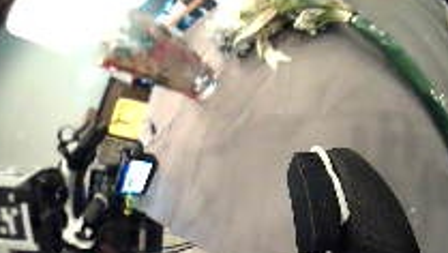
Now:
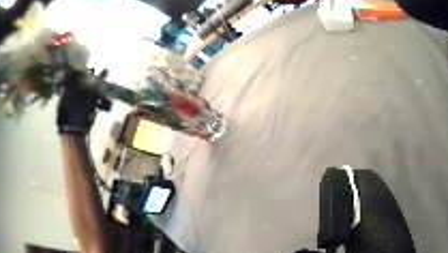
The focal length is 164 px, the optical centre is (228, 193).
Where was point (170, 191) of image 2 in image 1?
[151, 166]
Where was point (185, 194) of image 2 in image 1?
[168, 168]
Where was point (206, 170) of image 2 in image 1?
[192, 138]
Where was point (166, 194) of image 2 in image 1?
[146, 169]
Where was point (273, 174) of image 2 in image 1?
[287, 123]
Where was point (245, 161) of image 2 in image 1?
[247, 114]
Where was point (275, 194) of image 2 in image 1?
[294, 145]
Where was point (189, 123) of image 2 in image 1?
[174, 74]
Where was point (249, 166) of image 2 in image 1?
[253, 118]
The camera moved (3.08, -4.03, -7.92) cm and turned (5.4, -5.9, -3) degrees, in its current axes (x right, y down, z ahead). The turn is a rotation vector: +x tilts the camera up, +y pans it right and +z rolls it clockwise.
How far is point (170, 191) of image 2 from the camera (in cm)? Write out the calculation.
Same point in image 1: (151, 166)
Lens distortion: too large to triangulate
Estimated depth ≈ 59.7 cm
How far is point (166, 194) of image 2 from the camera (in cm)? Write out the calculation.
Same point in image 1: (146, 169)
Lens distortion: too large to triangulate
Estimated depth ≈ 59.2 cm
